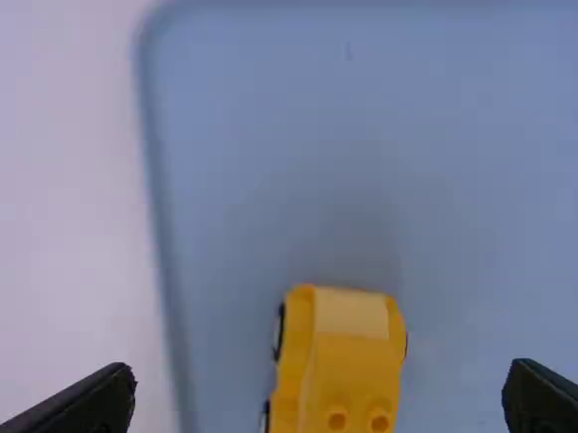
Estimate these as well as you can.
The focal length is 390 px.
To aim at the dark wheel at x=264, y=422, where should the TCP go, across and up or down? Use a full sentence.
=> In the plane perpendicular to the gripper's axis, the tool must move to align with the dark wheel at x=264, y=422 by 2.9 cm to the left and 9.4 cm down.
Along the approach direction, how far is the car at x=339, y=349 past the fingertips? Use a full sentence.
=> In the pointing direction, the distance still to close between the jaws and the car at x=339, y=349 is 4.8 cm.
What's the depth to the dark wheel at x=264, y=422? Use a full sentence.
=> The depth of the dark wheel at x=264, y=422 is 19.5 cm.
